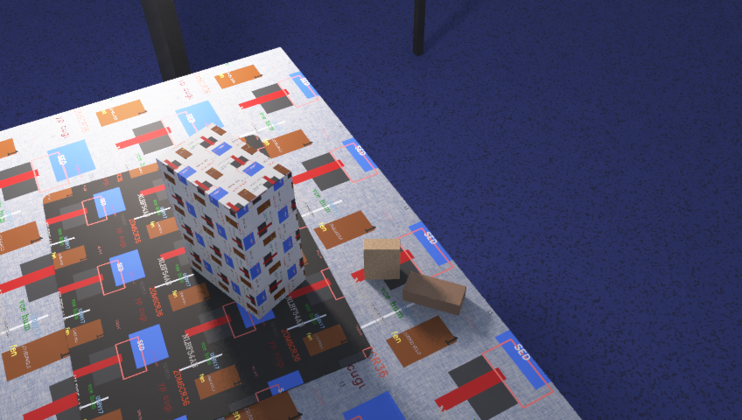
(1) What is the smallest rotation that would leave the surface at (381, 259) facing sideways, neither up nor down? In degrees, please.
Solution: Approximately 0°
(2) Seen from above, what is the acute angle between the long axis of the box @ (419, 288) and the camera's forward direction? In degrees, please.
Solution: Approximately 69°
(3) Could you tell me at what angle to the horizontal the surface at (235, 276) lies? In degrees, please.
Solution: Approximately 90°
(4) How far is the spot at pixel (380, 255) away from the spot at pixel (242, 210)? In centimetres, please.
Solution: Approximately 26.8 cm
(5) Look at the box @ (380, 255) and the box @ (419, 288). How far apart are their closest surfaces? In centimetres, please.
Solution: Approximately 1.7 cm
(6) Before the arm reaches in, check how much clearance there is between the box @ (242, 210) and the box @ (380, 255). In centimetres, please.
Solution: Approximately 9.7 cm
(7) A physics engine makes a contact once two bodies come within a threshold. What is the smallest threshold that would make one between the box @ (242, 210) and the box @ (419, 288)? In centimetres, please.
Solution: Approximately 16.4 cm
